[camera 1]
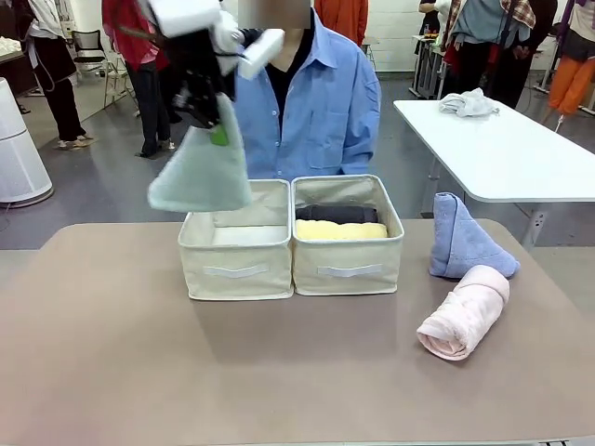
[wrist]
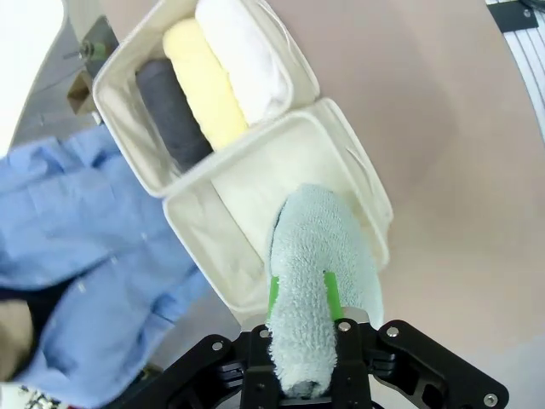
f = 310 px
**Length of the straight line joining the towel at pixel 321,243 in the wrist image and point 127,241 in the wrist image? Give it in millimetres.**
approx. 475 mm

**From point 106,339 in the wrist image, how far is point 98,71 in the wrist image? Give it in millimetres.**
approx. 1226 mm

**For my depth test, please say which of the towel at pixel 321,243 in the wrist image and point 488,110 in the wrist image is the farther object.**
point 488,110 in the wrist image

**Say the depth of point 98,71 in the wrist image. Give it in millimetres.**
approx. 1170 mm

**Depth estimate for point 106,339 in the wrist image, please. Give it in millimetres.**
approx. 460 mm

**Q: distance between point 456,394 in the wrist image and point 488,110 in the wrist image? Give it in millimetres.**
approx. 443 mm

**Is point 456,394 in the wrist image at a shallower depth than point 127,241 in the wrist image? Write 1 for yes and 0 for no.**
1

